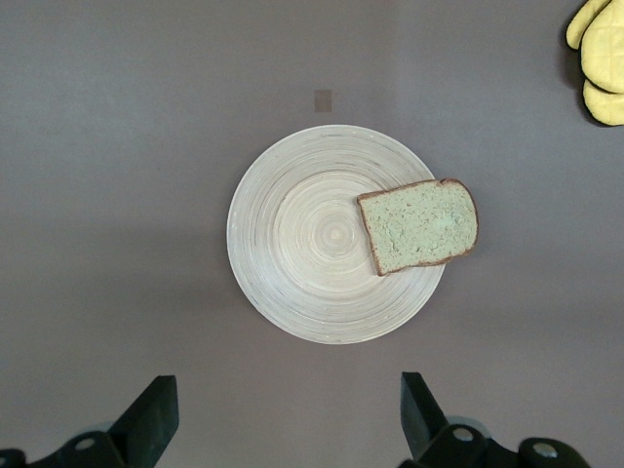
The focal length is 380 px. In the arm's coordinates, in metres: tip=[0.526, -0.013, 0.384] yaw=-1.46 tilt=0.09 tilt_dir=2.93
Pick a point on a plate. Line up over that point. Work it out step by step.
Plate: at (313, 244)
Going straight down, the gripper lands at: (315, 235)
Gap right in the image ~ -0.003 m
Gap up in the image ~ -0.013 m
Image right, in the arm's axes = (cos(yaw), sin(yaw)) = (cos(-1.46), sin(-1.46)) = (0.111, -0.994)
Image up, in the arm's axes = (-sin(yaw), cos(yaw)) = (0.994, 0.111)
Move = gap right * image right + gap up * image up = -0.003 * (0.111, -0.994) + (-0.013) * (0.994, 0.111) = (-0.013, 0.002) m
New position = tip + move = (0.526, -0.013) + (-0.013, 0.002) = (0.513, -0.011) m
Length of the move = sqrt((-0.013)**2 + 0.002**2) = 0.013 m
Lined up before the move (within 0.02 m)? 0.013 < 0.02, so yes
